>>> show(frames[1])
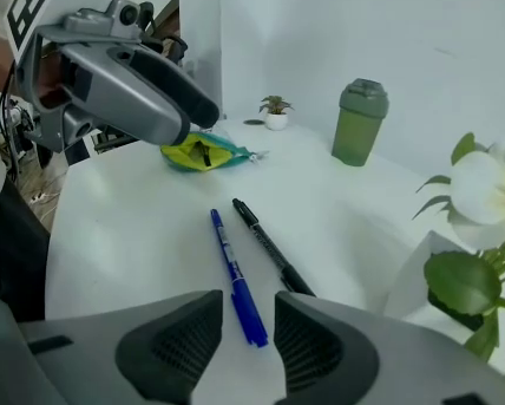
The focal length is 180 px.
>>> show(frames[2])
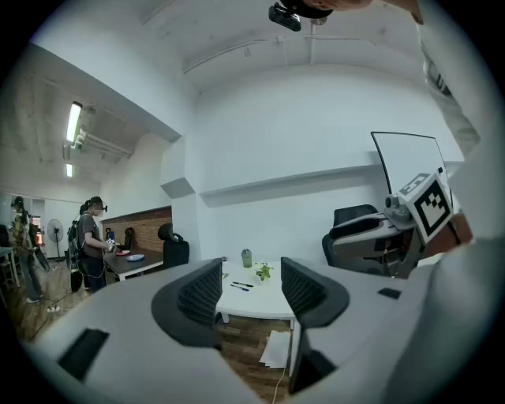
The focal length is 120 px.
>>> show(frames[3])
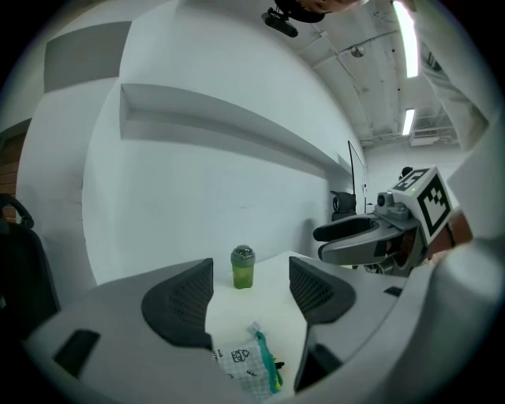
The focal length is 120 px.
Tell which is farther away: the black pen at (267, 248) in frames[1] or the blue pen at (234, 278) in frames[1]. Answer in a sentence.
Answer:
The farther one is the black pen.
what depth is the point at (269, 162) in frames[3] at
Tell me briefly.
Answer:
73 centimetres or so.
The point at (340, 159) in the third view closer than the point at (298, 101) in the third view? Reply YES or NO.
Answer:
NO
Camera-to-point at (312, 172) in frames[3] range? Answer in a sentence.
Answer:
I'd say 103 centimetres.
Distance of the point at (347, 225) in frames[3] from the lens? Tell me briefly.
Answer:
Depth: 16 centimetres.
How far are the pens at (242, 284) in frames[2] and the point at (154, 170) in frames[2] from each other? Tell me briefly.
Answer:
About 202 centimetres apart.
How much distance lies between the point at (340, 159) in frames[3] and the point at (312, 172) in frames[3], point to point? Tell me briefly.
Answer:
About 52 centimetres, straight-line.
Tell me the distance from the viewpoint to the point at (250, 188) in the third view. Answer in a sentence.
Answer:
It's 65 centimetres away.
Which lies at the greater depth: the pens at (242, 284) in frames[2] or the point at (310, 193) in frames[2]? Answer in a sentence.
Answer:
The more distant is the point at (310, 193) in frames[2].
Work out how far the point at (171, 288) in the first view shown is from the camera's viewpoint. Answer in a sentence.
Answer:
It's 13 centimetres away.
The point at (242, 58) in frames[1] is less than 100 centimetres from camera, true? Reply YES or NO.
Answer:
YES
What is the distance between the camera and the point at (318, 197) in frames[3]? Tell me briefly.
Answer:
110 centimetres, roughly.
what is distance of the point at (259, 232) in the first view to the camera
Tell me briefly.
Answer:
Looks like 17 centimetres.
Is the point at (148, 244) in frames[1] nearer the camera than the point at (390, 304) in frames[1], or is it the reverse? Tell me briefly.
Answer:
The point at (390, 304) in frames[1], I think.
